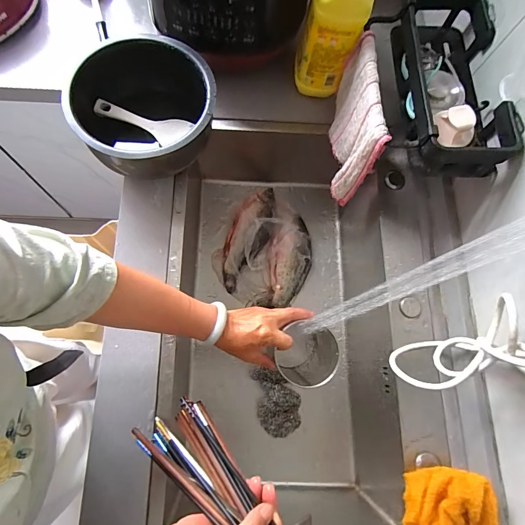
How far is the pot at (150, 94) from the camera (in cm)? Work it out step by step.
Edges: (61, 105), (215, 105)
Actual span ≈ 26.7 cm
Span in the image = 215 - 61 = 154 px
Focal length ≈ 340 px
Depth = focal length * actual span / span in the image = 340 * 26.7 / 154 = 58.9 cm
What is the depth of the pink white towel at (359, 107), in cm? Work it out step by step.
Edges: (370, 31), (339, 205)
Actual span ≈ 30.1 cm
Span in the image = sqrt((370 - 339)^2 + (205 - 31)^2) = 177 px
Depth = focal length * actual span / span in the image = 340 * 30.1 / 177 = 57.8 cm
